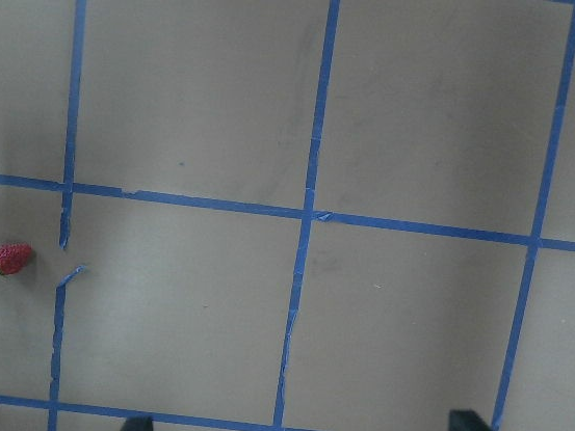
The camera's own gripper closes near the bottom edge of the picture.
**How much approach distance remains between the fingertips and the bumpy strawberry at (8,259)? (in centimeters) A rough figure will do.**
31

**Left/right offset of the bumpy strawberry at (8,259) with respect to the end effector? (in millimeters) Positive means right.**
-262

